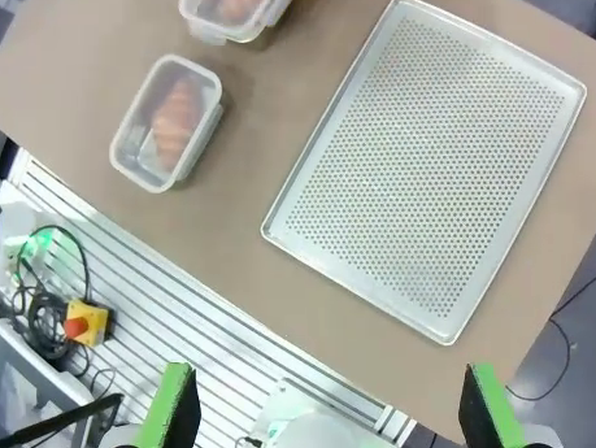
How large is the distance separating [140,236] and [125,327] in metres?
0.268

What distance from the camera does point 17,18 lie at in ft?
2.847

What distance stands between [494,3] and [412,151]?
26.1 cm

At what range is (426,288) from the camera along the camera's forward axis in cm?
60.0

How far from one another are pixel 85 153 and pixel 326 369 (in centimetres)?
56.3

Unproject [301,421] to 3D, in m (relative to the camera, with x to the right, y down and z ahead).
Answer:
(0.003, 0.325, 0.731)

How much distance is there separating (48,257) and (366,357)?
74.1 cm

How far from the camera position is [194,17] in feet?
2.108

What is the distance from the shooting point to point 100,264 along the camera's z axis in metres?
0.914

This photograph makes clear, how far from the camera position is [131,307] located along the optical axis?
34.96 inches

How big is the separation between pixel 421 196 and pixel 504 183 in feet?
0.373

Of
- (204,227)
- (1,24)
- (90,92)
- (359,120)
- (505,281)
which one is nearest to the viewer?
(505,281)

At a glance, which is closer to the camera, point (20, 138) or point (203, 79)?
point (203, 79)

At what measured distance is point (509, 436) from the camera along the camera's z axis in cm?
8.9

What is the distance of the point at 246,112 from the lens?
0.688 meters

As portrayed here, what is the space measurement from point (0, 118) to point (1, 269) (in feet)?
1.056

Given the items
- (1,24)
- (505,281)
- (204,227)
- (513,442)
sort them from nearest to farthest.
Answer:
(513,442)
(505,281)
(204,227)
(1,24)

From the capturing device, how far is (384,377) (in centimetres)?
60.9

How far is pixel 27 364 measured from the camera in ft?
2.918

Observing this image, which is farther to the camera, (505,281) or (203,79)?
(203,79)

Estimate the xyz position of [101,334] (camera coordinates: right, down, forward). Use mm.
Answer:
(-394, 216, 869)

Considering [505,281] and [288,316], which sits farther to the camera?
[288,316]

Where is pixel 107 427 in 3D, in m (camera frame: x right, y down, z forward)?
(-0.388, 0.402, 0.831)
